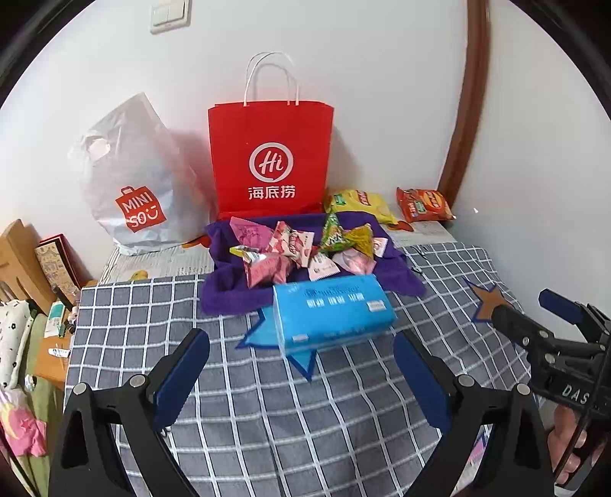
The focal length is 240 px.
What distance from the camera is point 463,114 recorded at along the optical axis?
18.83 inches

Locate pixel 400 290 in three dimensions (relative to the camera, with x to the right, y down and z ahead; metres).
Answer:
(0.179, 0.046, 0.395)

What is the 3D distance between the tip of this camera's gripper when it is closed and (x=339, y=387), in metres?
0.193

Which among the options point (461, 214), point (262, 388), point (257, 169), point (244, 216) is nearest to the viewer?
point (262, 388)

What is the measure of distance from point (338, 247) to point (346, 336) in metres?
0.177

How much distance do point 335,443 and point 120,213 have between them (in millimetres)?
526

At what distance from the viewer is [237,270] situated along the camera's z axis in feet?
1.333

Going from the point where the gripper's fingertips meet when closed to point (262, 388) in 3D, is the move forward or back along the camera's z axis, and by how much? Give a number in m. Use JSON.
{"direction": "forward", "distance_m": 0.133}

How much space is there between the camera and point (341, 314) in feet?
0.956

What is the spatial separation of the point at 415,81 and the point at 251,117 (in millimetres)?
458

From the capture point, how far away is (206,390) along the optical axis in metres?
0.252

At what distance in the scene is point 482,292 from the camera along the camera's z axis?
0.403 metres

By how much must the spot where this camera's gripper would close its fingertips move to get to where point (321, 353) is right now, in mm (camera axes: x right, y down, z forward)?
(28, 87, 178)

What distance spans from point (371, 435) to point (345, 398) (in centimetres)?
6.2

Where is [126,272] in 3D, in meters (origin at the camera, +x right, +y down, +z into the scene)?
(-0.362, 0.014, 0.389)

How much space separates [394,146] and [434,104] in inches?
7.83

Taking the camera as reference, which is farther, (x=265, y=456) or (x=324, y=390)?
(x=324, y=390)

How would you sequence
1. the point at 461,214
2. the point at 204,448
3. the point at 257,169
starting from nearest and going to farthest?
the point at 204,448 → the point at 257,169 → the point at 461,214

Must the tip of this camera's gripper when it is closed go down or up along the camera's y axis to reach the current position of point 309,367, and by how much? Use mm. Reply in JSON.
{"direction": "down", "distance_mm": 101}

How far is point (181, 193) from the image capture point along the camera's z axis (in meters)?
0.388

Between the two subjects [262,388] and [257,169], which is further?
[257,169]

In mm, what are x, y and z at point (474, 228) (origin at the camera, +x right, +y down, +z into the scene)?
(550, -117, 592)

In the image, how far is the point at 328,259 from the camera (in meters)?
0.417

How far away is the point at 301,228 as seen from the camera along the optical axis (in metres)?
0.511

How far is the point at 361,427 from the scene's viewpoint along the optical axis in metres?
0.225

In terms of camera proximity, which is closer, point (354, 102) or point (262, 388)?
point (262, 388)

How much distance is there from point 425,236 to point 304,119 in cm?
41.0
